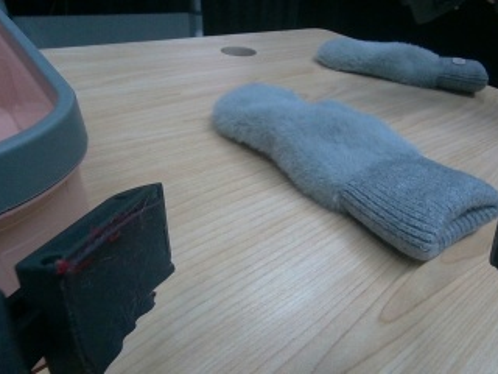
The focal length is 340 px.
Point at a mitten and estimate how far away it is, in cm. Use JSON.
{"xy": [352, 165], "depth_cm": 22.0}
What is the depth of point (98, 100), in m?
0.306
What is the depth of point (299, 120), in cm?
24.8
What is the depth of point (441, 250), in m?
0.189
